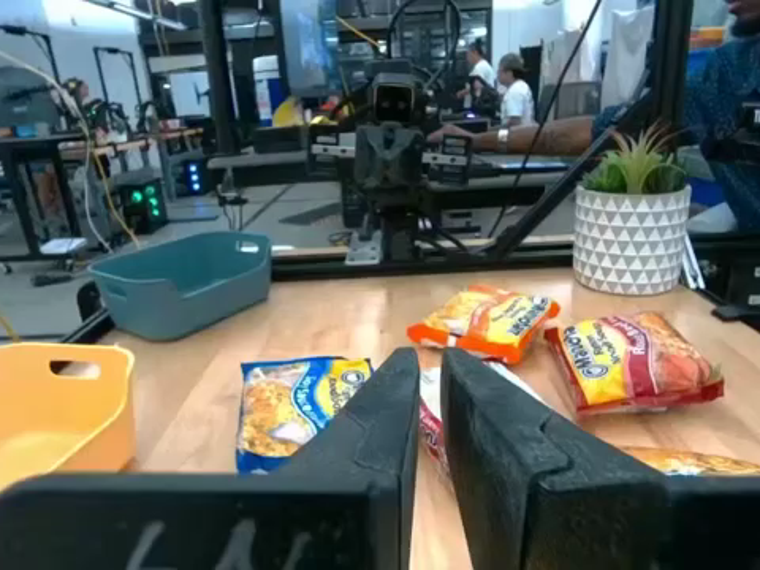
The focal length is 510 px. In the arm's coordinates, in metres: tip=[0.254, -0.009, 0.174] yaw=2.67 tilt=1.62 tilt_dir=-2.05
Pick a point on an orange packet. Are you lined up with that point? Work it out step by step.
Orange packet: at (486, 322)
Spot straight below the gripper: below the image
Gap right in the image ≈ 0.079 m
Gap up in the image ≈ 0.371 m
Image right, in the arm's axes = (cos(yaw), sin(yaw)) = (cos(2.67), sin(2.67)) = (-0.891, 0.454)
Image up, in the arm's axes = (-sin(yaw), cos(yaw)) = (-0.454, -0.891)
Move = gap right * image right + gap up * image up = 0.079 * (-0.891, 0.454) + 0.371 * (-0.454, -0.891) = (-0.239, -0.295) m
Goal = tip + move = (0.254, -0.009) + (-0.239, -0.295) = (0.015, -0.304) m
Length of the move = sqrt((-0.239)^2 + (-0.295)^2) = 0.380 m
Lined up (within 0.02 m)? 0.380 >= 0.02, so no
